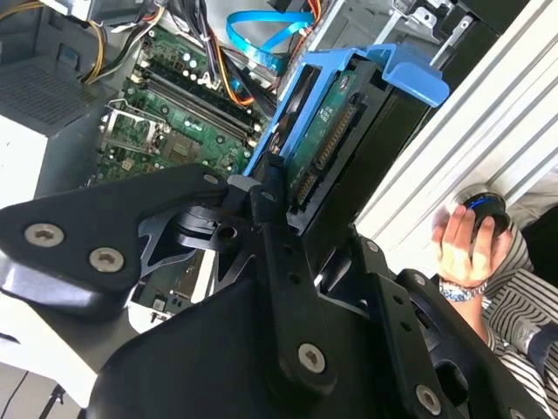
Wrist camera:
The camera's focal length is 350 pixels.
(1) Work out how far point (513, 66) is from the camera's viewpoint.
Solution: Approx. 40.5 centimeters.
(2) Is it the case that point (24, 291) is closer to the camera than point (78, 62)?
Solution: Yes.
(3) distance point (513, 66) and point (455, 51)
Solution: Approx. 23.4 centimeters.
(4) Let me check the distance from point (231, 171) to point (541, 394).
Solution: Approx. 62.9 centimeters.
